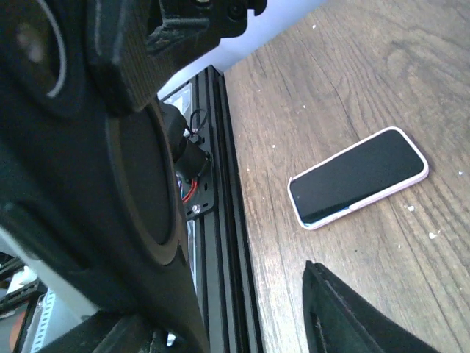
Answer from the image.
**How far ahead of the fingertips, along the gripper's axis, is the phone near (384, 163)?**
~22.8cm.

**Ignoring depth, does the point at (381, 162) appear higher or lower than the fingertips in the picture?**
Higher.

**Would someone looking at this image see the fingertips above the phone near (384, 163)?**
No.

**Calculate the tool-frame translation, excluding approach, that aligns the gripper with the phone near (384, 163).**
16.6cm right / 5.2cm down.

